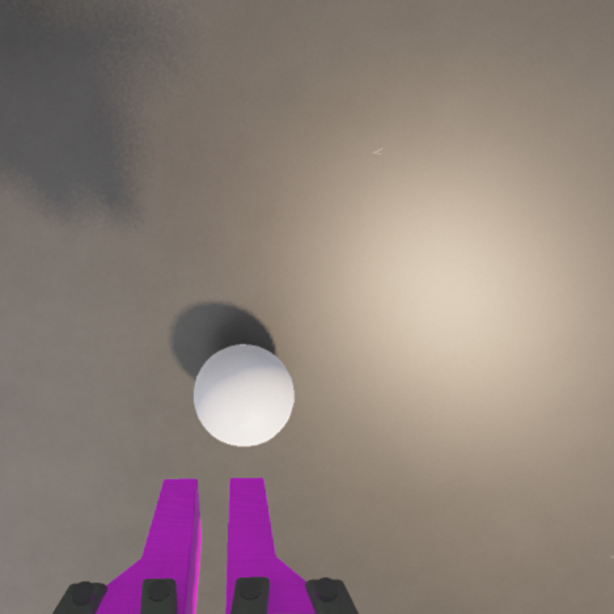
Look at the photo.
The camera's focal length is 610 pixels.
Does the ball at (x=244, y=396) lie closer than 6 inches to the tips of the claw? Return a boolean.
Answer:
true
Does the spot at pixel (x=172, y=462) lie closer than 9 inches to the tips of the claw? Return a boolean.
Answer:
true
